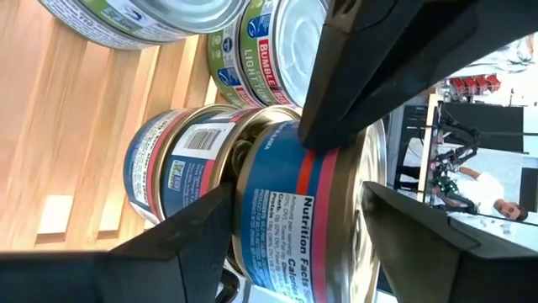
Prompt: the 3d offset from hand to the blue-labelled tin seen at (169, 169) in hand frame
[centimetres] Just the number. Use signs: + is left and up and forward.
Response: (5.7, 0.2, 2.3)

